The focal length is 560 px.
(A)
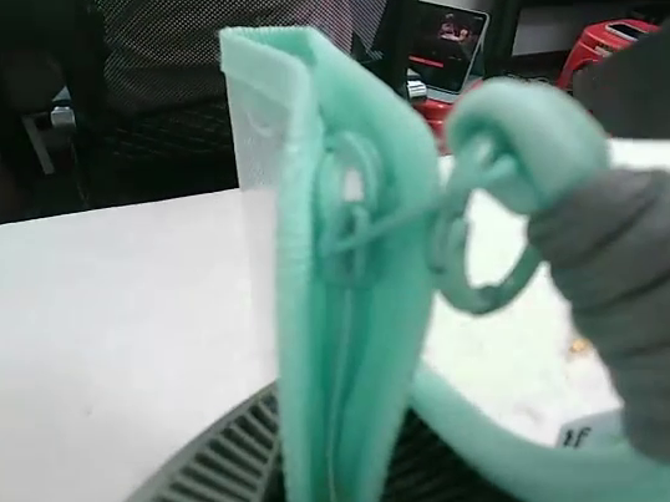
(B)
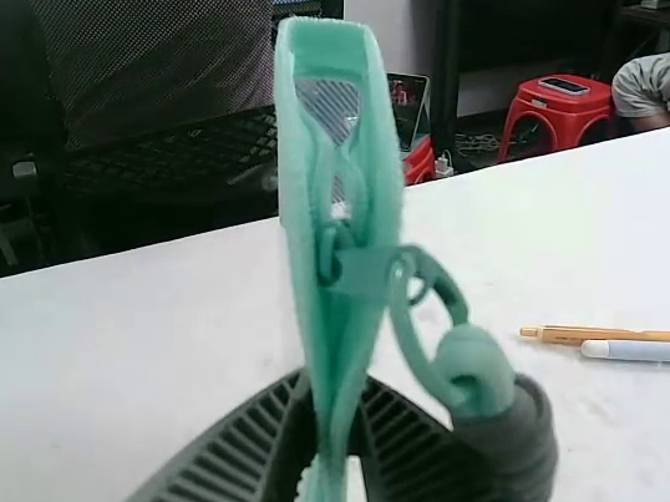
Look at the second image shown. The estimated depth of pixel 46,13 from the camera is 78 centimetres.
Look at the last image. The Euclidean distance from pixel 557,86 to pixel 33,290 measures 266 centimetres.
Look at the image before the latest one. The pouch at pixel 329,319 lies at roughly 10 centimetres from the camera.
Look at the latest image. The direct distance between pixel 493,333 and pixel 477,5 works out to 249 centimetres.
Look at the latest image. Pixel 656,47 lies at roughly 233 centimetres from the camera.
